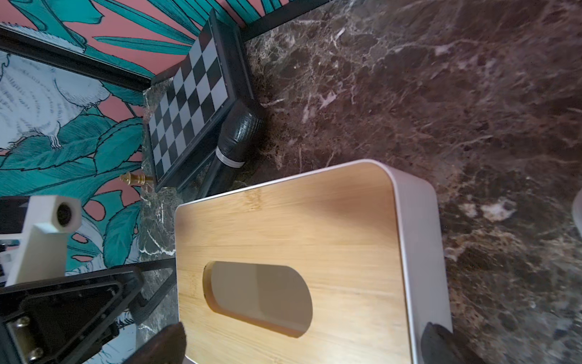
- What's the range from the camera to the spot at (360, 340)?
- 10.5 centimetres or so.
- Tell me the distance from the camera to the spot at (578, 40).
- Somewhere near 12.9 centimetres.
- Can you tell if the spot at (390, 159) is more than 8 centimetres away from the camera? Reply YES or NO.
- YES
